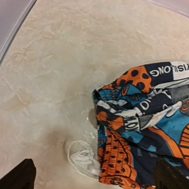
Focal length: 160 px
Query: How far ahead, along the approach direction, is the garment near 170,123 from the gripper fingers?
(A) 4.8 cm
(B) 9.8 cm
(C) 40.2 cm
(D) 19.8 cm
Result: (B) 9.8 cm
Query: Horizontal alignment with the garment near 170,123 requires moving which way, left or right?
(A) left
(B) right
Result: (B) right
